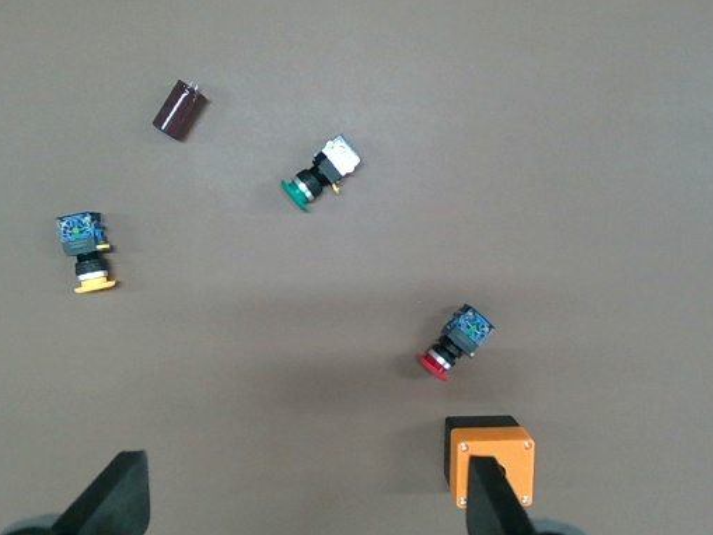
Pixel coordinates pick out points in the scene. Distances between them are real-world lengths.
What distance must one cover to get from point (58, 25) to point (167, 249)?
0.798 feet

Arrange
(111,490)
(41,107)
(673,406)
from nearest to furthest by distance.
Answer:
(111,490) → (41,107) → (673,406)

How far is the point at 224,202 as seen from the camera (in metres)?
0.555

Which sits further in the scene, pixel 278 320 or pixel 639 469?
pixel 639 469

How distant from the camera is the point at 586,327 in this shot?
587mm

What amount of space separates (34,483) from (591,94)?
72.8 centimetres

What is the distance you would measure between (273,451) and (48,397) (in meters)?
0.250

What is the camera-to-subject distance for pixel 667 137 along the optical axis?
1.852 feet

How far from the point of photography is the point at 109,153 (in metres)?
0.545

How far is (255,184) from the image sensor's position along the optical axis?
0.554 m

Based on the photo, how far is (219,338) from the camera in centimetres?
57.3

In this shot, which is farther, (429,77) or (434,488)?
(434,488)

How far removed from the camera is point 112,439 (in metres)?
0.583

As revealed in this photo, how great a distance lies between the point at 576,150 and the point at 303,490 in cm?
46.9

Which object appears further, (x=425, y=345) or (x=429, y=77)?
(x=425, y=345)

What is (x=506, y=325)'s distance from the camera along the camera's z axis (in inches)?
22.98

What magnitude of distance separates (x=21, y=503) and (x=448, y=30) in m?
0.683

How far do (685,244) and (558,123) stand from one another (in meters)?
0.191

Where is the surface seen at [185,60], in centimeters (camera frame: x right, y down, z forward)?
(-17.0, -20.6, 53.5)

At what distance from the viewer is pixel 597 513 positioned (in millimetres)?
616

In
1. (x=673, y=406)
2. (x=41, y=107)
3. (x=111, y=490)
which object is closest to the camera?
(x=111, y=490)

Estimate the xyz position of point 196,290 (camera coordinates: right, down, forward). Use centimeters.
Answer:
(-16.7, 2.4, 56.6)

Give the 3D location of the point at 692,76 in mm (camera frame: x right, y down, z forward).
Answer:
(345, -196, 557)
